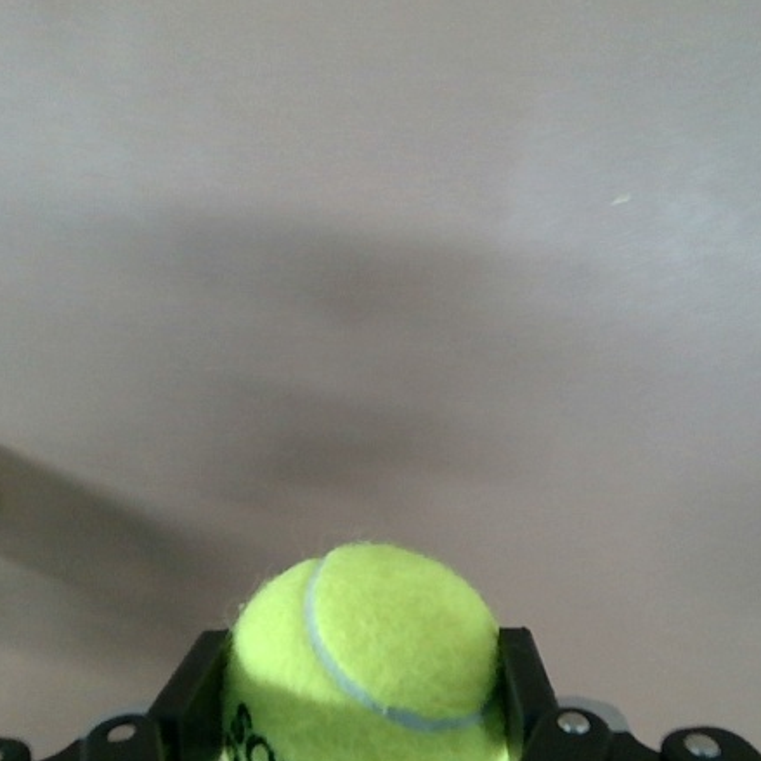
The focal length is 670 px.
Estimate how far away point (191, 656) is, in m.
0.14
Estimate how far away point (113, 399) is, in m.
0.38
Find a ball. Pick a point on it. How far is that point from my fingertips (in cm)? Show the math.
Where the fingertips would meet: pixel (365, 656), depth: about 16.4 cm
Ball: pixel (364, 663), depth: about 12.2 cm
Forward = object depth - fingertip depth = 12.2 - 16.4 = -4.2 cm
Right of the fingertips: about 0.3 cm
Down from the fingertips: about -1.4 cm
Total distance = sqrt(forward^2 + right^2 + down^2) = sqrt((-4.2)^2 + 0.3^2 + (-1.4)^2) = 4.4 cm
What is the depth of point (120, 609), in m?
0.42
